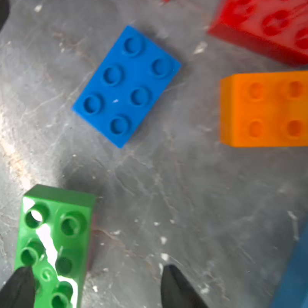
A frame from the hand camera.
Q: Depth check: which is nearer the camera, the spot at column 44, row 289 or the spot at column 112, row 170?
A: The spot at column 44, row 289
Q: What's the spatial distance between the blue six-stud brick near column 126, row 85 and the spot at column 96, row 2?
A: About 0.051 meters
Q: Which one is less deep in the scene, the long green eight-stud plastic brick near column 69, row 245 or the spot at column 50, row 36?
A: The long green eight-stud plastic brick near column 69, row 245
